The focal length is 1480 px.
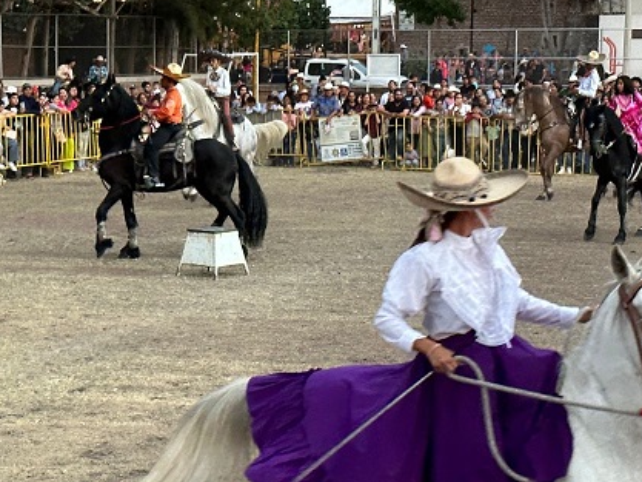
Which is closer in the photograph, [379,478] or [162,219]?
[379,478]

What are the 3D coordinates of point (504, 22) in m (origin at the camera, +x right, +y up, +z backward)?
(8.64, 10.30, -70.80)

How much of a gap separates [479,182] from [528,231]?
48.0 ft

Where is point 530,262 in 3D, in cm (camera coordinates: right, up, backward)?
(230, -24, -1636)

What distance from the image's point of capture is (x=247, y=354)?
1114 cm

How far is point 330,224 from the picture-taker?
792 inches

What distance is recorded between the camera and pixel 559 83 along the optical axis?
40.2 meters

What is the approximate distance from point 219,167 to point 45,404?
7.30 metres

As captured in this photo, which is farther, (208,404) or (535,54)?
(535,54)

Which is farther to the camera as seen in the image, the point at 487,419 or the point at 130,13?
the point at 130,13

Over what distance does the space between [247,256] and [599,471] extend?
12204 millimetres

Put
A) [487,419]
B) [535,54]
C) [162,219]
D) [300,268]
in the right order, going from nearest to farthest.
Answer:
1. [487,419]
2. [300,268]
3. [162,219]
4. [535,54]

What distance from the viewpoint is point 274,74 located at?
49.4 m

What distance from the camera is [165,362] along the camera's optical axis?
10.9 metres

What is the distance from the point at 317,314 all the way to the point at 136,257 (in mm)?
4163

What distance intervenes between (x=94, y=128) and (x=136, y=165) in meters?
13.7

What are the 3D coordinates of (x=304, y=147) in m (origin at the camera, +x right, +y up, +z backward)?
(-0.35, 1.93, -30.67)

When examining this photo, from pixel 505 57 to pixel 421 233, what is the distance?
40155 millimetres

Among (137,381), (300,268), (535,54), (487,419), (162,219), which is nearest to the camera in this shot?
(487,419)

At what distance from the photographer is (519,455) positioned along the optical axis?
450cm

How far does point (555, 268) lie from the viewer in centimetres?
1588

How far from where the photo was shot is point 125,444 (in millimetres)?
8549

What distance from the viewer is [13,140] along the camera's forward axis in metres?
26.6
